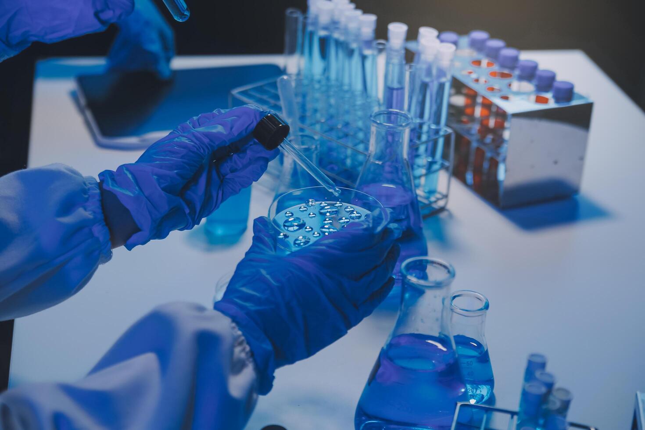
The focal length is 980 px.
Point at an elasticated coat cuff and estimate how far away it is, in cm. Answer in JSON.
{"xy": [254, 343], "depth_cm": 67.0}
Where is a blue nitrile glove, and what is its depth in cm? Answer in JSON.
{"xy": [306, 291], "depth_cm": 71.0}
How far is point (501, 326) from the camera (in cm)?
86.5
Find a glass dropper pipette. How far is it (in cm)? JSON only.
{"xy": [278, 139], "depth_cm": 81.4}
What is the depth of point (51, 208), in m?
0.773
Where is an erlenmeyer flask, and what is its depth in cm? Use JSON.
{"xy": [391, 169], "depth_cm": 87.8}
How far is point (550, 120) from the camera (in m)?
1.015
